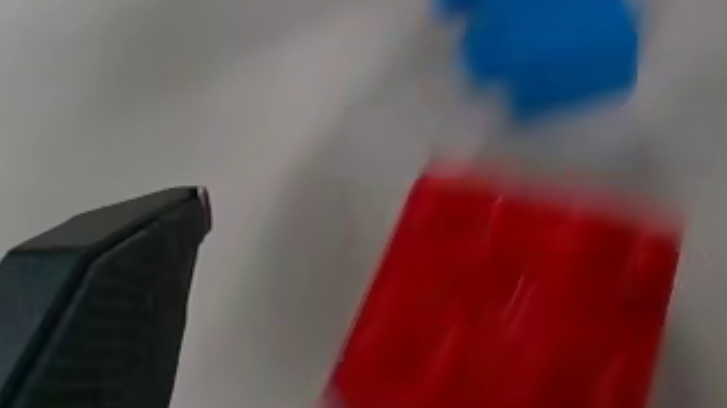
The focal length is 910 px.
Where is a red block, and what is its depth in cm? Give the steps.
Location: (498, 358)
Opposite edges: (366, 298), (650, 381)
Size in pixels = sqrt((650 - 366)^2 + (381 - 298)^2) = 296 px
True size: about 3.1 cm
Depth = focal length * true size / size in pixels = 910 * 3.1 / 296 = 9.5 cm
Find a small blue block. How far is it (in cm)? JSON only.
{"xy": [544, 5], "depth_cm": 12.6}
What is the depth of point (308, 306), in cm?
11.9
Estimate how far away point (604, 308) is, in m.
0.096
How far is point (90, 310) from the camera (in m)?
0.071
